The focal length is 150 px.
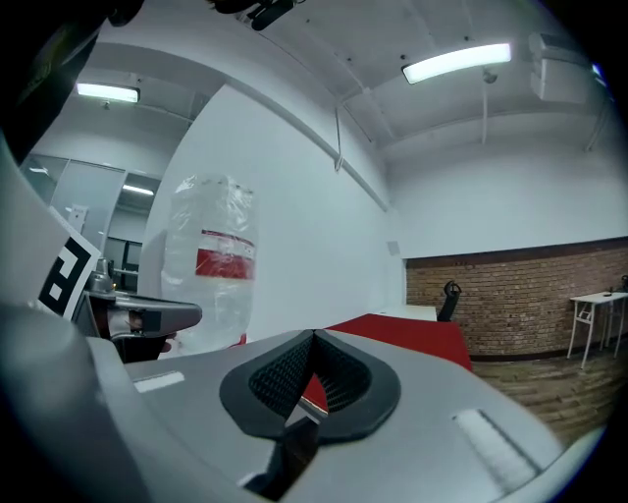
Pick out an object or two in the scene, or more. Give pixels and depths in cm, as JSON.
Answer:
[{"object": "bottle", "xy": [208, 264], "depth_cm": 26.5}]

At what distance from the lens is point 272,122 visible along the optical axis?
2.267 ft

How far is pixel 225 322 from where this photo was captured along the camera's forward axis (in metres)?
0.269

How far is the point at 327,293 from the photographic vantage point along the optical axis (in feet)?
2.974

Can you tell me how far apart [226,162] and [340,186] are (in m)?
0.840

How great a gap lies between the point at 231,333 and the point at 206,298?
99 millimetres

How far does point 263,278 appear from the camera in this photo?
24.50 inches

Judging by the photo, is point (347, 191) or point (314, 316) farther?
point (347, 191)

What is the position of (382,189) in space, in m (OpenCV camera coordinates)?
(0.879, -0.804, 1.722)

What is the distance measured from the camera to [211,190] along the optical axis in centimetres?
27.9

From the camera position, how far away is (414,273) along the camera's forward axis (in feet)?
5.878

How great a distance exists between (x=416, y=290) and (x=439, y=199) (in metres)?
1.235

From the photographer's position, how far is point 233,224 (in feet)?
1.003

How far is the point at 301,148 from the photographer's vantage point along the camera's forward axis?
0.845 metres

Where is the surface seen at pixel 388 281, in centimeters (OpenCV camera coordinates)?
(92.9, 36.9, 171.9)

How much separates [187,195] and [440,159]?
268.2cm

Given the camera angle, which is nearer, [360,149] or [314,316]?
[314,316]

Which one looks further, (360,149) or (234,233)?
(360,149)
